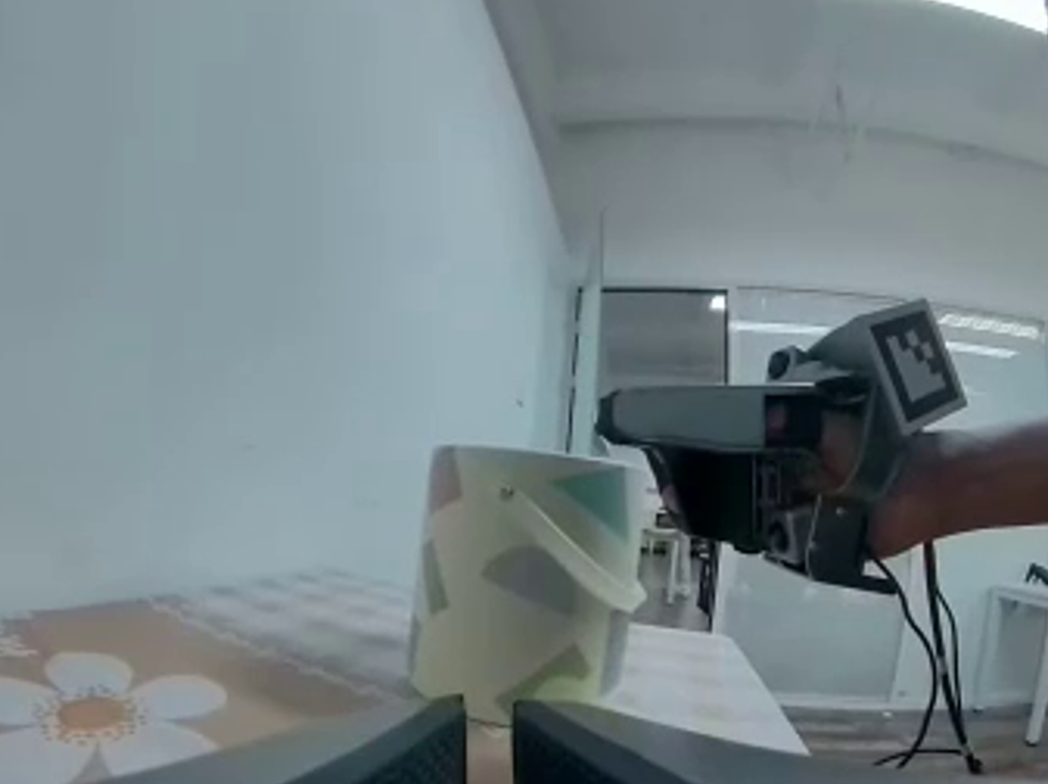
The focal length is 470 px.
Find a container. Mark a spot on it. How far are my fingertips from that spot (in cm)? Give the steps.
Where the fingertips would meet: at (532, 674), depth ≈ 11.0 cm
Container: at (520, 586), depth ≈ 29.9 cm
Ahead = object depth - fingertip depth = 29.9 - 11.0 = 18.9 cm
Right of the fingertips ≈ 0.5 cm
Down from the fingertips ≈ 2.9 cm
Straight-line distance = sqrt(ahead^2 + right^2 + down^2) = sqrt(18.9^2 + 0.5^2 + 2.9^2) = 19.1 cm
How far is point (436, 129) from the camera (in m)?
1.00
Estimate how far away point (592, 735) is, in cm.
8.5
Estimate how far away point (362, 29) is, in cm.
66.7
